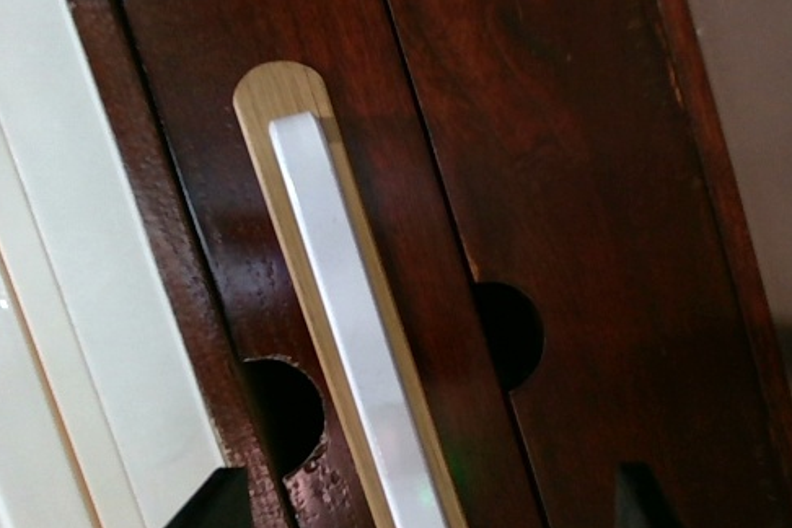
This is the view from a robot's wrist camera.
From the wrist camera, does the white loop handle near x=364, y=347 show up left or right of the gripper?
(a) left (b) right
(a)
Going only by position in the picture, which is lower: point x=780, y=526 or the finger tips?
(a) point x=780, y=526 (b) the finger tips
(a)
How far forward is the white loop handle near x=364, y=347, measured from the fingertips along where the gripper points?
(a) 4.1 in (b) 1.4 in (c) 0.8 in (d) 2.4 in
(c)
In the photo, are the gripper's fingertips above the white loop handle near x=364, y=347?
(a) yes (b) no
(b)
